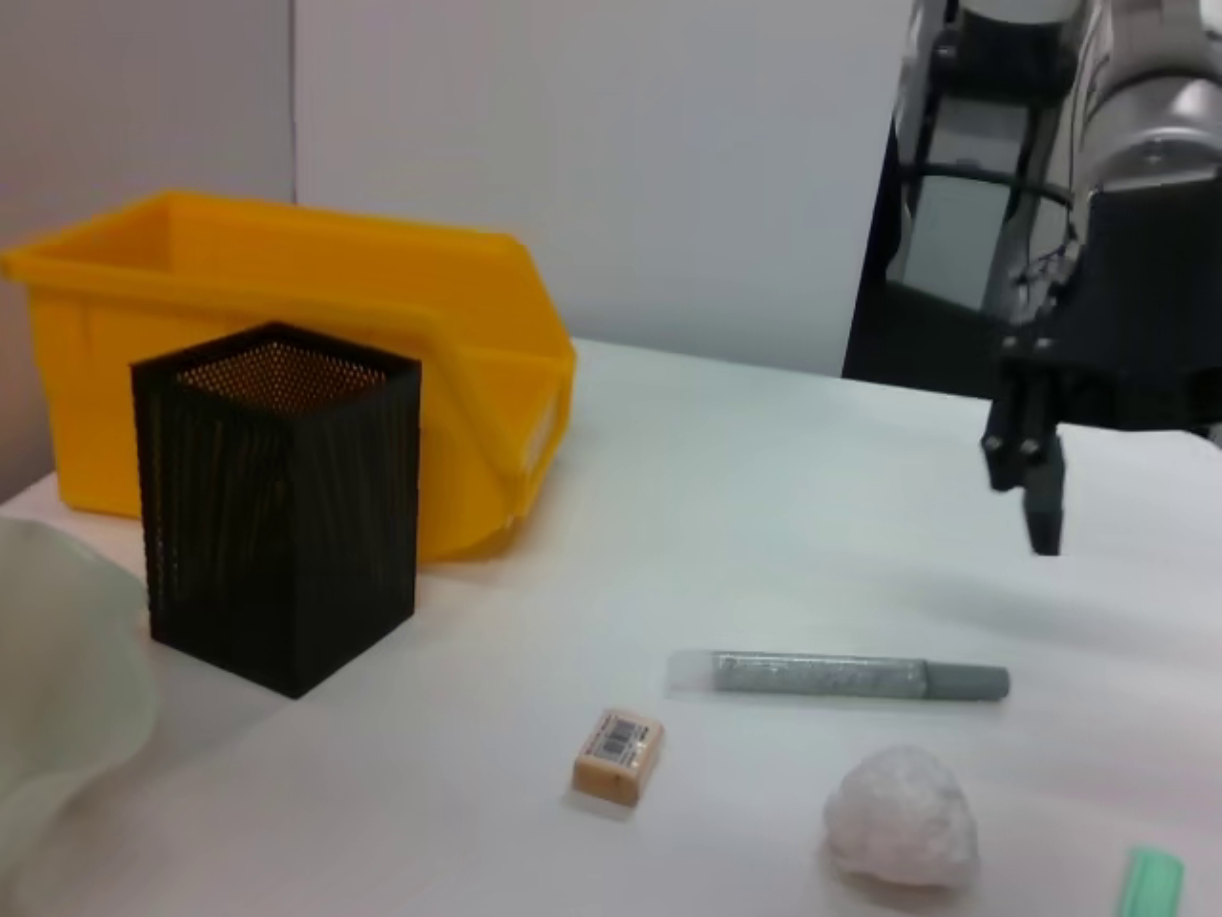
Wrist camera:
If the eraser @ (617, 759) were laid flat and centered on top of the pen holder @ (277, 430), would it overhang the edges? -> no
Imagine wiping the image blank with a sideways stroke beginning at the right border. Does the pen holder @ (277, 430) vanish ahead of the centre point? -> no
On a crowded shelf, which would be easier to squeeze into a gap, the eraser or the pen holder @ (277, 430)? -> the eraser
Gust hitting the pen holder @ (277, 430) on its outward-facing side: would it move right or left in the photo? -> right
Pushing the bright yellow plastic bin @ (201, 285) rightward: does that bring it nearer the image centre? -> yes
